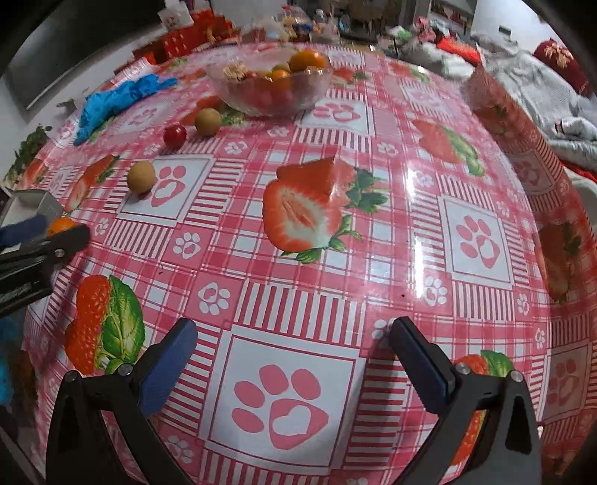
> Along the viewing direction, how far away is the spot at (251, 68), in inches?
Roughly 7.5 in.
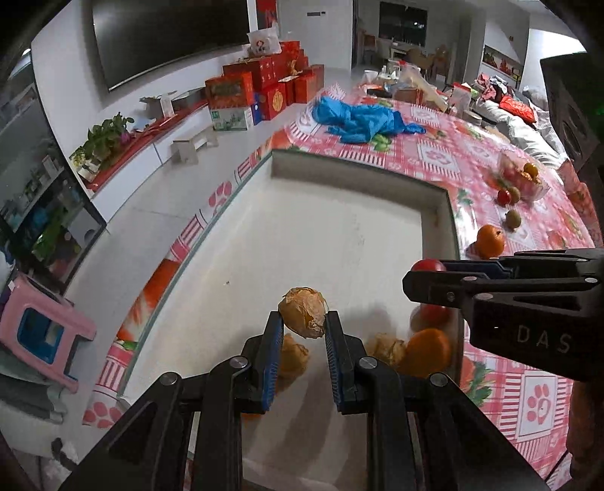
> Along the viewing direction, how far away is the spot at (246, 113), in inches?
Roughly 59.3 in.
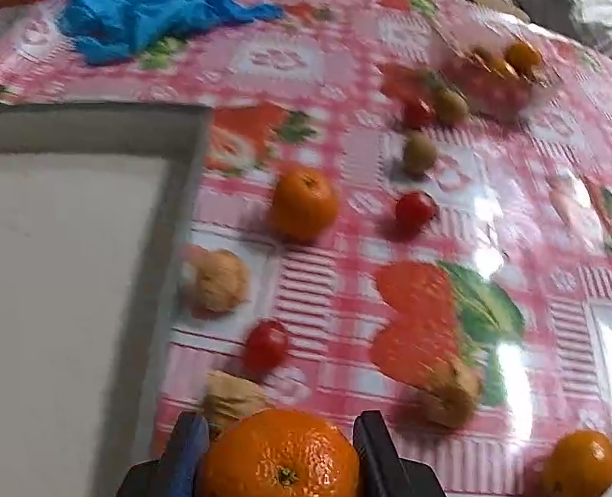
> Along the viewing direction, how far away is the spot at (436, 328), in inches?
Roughly 8.8 in.
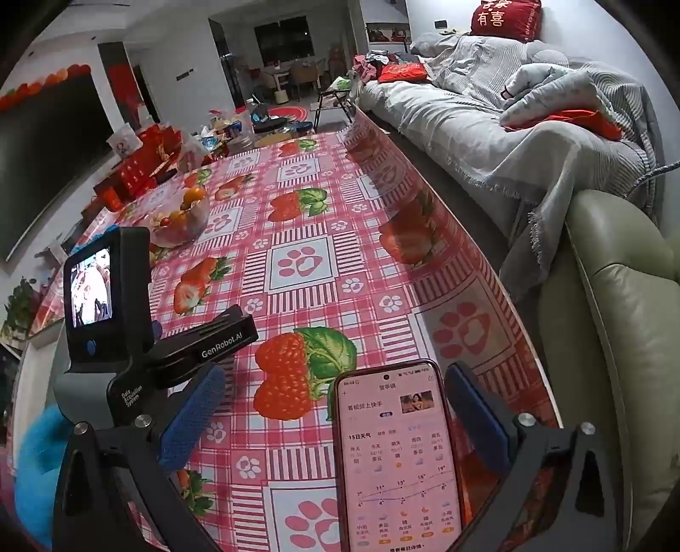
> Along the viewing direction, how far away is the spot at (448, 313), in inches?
Roughly 7.7 in.
